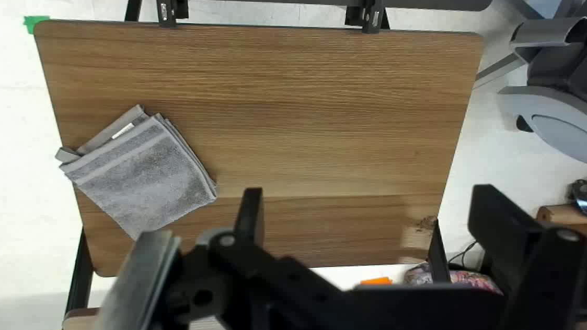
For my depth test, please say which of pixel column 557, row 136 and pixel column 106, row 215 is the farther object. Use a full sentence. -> In this photo, of pixel column 557, row 136 and pixel column 106, row 215, the more distant one is pixel column 557, row 136.
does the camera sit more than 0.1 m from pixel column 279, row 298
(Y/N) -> N
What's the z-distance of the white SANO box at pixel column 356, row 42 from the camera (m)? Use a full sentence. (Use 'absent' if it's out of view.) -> absent
